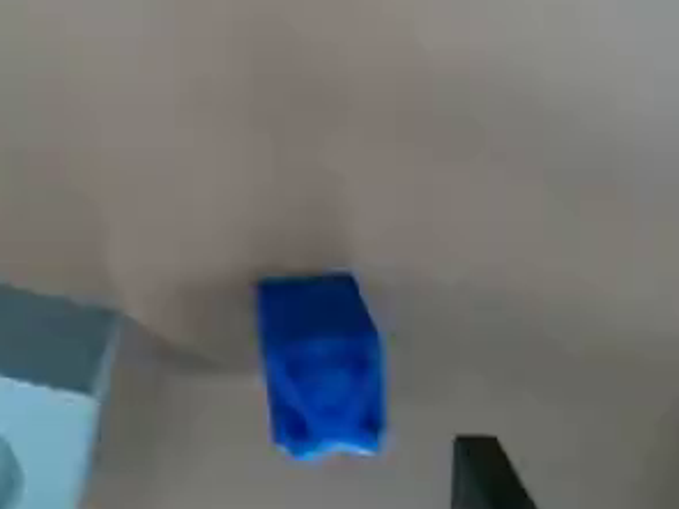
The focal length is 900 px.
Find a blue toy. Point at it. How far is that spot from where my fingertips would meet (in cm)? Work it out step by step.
Where the fingertips would meet: pixel (205, 450), depth ≈ 15.6 cm
Blue toy: pixel (318, 332), depth ≈ 35.6 cm
Forward = object depth - fingertip depth = 35.6 - 15.6 = 20.0 cm
Right of the fingertips ≈ 3.5 cm
Down from the fingertips ≈ 1.8 cm
Straight-line distance = √(forward² + right² + down²) = √(20.0² + 3.5² + 1.8²) = 20.4 cm
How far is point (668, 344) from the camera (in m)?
0.426
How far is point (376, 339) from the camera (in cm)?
35.0
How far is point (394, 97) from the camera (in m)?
0.391
